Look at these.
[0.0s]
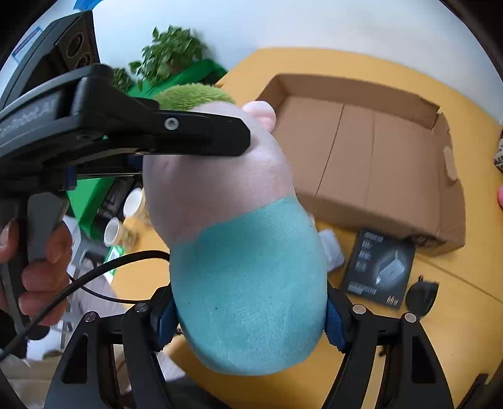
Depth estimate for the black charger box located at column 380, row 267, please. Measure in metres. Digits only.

0.218

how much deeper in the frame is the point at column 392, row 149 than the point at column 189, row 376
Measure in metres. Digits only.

0.041

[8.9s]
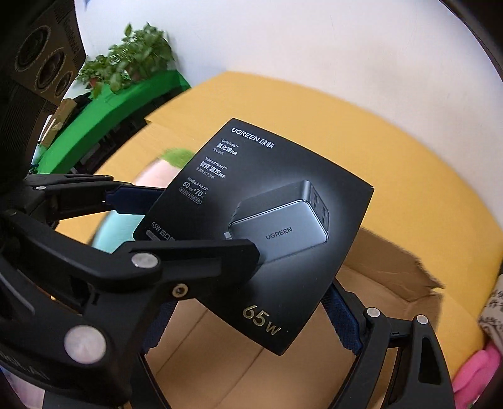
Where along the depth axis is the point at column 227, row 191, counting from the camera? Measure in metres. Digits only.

0.114

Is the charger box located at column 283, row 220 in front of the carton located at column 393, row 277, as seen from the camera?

Yes

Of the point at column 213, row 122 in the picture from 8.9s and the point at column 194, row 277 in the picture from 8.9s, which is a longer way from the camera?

point at column 213, row 122 in the picture from 8.9s

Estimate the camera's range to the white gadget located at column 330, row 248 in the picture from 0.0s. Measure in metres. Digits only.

0.269

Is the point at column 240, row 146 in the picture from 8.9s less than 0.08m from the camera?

No

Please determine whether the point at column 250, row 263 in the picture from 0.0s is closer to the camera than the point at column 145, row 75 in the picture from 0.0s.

Yes

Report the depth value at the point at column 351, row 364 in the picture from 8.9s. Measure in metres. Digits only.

0.175

